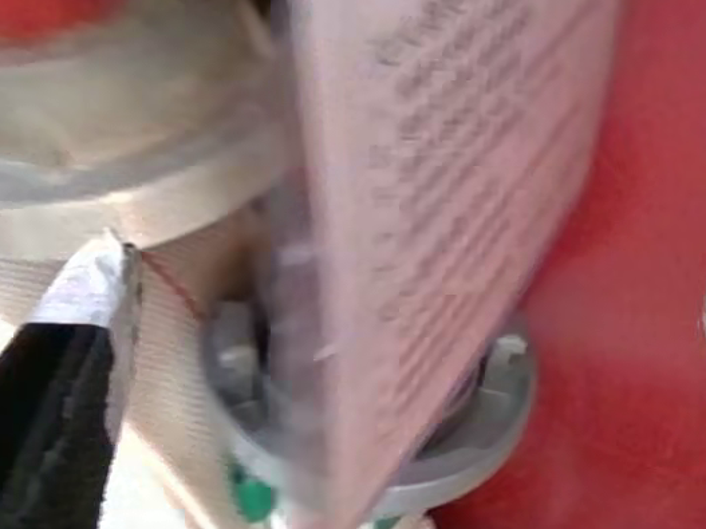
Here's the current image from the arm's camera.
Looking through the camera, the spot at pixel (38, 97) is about 18.1 cm away.
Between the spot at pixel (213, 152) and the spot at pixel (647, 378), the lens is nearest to the spot at pixel (213, 152).
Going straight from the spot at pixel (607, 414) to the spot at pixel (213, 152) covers 20.9 cm.
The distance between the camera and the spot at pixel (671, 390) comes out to 31.0 cm.
